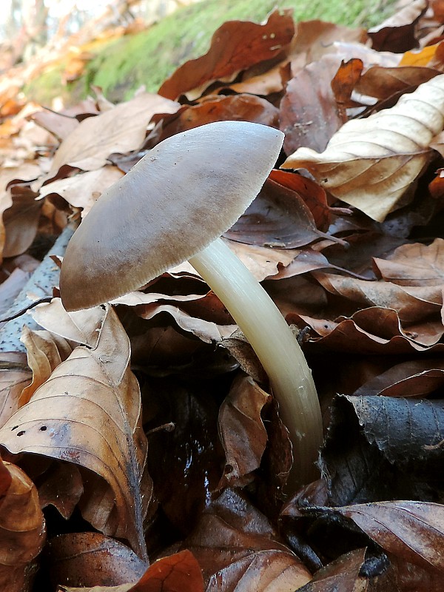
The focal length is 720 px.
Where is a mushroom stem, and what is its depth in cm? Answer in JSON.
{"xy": [268, 352], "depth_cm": 18.8}
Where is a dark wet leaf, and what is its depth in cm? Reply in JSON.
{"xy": [92, 561], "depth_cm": 16.9}
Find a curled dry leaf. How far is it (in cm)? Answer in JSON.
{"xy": [109, 134], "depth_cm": 31.4}
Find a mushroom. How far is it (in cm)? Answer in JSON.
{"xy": [193, 231], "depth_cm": 16.2}
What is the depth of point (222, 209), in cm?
16.5
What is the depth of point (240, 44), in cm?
33.4
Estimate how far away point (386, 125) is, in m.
0.234
